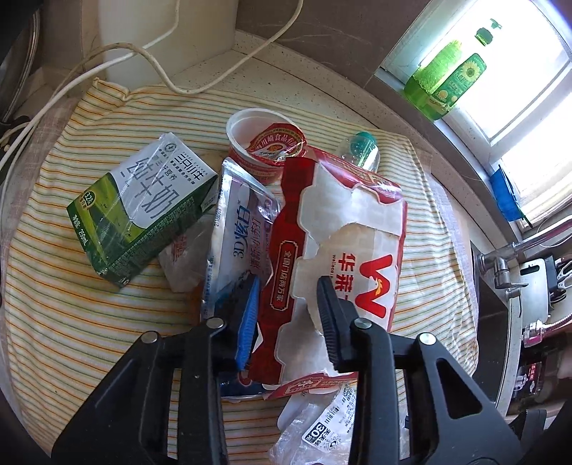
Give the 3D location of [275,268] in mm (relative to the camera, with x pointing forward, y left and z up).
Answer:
(116, 6, -22)

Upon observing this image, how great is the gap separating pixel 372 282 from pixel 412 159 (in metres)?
0.304

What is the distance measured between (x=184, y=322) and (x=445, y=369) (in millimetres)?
158

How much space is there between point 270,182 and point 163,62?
0.247 m

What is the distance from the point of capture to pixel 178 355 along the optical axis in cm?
6.5

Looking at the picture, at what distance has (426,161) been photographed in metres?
0.371

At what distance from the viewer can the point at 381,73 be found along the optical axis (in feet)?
1.102

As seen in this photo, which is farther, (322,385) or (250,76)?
(250,76)

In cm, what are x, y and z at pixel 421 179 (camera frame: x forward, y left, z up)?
(31.5, -22.6, 8.0)

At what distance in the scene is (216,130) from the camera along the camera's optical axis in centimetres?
21.7

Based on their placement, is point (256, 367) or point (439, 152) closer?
point (256, 367)

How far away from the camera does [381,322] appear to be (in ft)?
0.409

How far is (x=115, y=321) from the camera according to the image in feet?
0.376

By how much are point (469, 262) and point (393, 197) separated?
0.330 meters

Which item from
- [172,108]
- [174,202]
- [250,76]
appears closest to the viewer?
[174,202]

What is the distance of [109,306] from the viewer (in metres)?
0.117

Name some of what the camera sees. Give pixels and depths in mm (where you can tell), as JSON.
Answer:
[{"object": "crumpled clear plastic bag", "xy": [321, 429]}, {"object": "red yoghurt cup", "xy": [257, 140], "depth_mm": 216}, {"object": "green milk carton", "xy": [139, 211], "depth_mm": 118}, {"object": "striped cloth", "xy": [89, 322]}, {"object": "tap", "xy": [501, 265]}, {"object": "silver pouch", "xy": [238, 228], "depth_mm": 132}]

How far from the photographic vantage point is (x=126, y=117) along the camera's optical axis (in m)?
0.180
